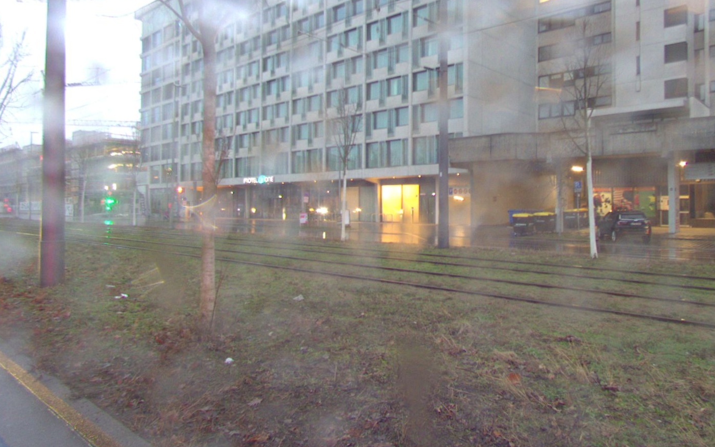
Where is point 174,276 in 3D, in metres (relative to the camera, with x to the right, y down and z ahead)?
(-3.66, 1.02, 10.64)

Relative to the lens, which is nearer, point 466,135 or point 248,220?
point 466,135

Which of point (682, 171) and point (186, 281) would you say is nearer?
point (186, 281)

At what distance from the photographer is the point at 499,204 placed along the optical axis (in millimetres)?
42835

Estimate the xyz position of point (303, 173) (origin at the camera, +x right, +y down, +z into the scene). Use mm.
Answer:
(-5776, -5242, 55136)

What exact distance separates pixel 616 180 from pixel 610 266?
29.5m

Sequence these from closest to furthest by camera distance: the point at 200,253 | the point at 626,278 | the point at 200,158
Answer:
the point at 626,278, the point at 200,253, the point at 200,158

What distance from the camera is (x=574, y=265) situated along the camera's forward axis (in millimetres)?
11730

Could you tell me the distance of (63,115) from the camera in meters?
8.96

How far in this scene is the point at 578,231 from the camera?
33.3 meters

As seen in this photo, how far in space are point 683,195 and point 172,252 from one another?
122 ft

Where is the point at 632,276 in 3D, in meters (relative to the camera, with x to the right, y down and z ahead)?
(5.44, 1.02, 9.78)

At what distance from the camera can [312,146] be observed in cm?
5381

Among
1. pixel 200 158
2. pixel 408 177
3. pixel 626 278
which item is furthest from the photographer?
pixel 200 158

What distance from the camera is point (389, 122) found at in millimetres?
46149

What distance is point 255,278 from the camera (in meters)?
10.1

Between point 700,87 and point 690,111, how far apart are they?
855cm

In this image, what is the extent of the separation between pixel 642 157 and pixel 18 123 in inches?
1471

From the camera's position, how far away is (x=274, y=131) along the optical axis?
5860 centimetres

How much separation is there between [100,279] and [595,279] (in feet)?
30.8

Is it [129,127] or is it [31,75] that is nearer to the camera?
[31,75]

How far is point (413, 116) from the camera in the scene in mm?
43948

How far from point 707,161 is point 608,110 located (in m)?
7.50
